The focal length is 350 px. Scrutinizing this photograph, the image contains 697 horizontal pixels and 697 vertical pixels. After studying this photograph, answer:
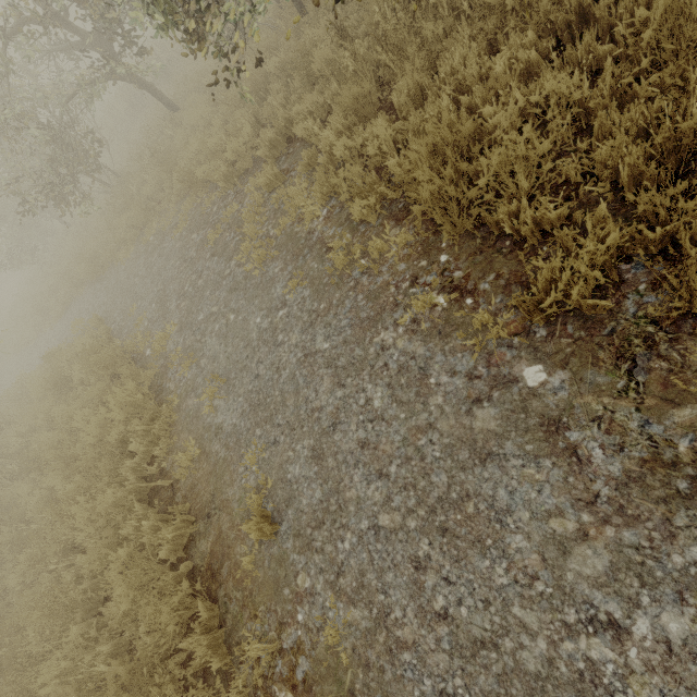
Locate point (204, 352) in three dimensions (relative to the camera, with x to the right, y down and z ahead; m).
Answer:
(-2.32, 0.06, 5.59)

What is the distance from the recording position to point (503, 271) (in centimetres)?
291

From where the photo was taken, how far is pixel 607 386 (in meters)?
2.18

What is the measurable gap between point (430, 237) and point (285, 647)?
3.87m

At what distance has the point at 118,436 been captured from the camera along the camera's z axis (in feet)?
18.1

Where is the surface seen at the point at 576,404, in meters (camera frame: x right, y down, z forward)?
(1.47, 0.36, 2.24)

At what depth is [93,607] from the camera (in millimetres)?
4555

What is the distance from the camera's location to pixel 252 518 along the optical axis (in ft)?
11.8

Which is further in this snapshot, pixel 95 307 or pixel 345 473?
pixel 95 307

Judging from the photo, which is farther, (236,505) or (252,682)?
(236,505)

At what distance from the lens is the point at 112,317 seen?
31.6ft

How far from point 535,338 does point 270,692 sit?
3436 mm

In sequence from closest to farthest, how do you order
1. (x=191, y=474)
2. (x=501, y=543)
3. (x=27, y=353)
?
(x=501, y=543) → (x=191, y=474) → (x=27, y=353)

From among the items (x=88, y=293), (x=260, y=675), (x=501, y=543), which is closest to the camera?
(x=501, y=543)

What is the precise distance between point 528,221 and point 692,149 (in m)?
1.00

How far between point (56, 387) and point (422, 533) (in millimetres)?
9918

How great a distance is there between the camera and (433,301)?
3232mm

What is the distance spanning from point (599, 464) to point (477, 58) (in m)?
3.93

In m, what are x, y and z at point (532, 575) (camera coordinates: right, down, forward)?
(1.08, 1.34, 2.05)

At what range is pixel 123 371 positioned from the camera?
640 cm

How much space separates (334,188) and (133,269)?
8166 millimetres

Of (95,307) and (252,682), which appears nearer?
(252,682)

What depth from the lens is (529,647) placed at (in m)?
1.94
